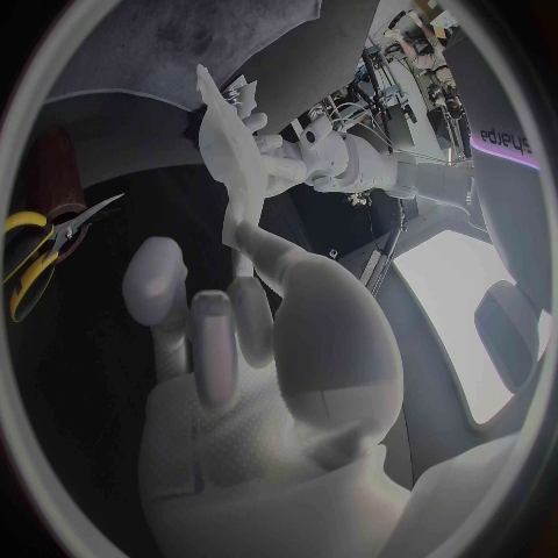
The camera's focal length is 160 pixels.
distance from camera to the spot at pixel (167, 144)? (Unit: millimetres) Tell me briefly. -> 241 millimeters or so.
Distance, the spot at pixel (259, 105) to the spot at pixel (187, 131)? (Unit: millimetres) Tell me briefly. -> The distance is about 223 millimeters.
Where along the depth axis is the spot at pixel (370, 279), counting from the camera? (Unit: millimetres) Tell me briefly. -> Looks like 672 millimeters.
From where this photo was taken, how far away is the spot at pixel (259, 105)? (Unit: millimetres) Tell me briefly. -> Around 341 millimeters.
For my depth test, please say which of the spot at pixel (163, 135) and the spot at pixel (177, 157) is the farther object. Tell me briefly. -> The spot at pixel (177, 157) is the farther one.
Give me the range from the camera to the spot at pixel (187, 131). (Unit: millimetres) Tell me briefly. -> The camera is 251 millimeters from the spot at pixel (187, 131).
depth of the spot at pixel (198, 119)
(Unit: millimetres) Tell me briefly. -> About 240 millimeters from the camera.
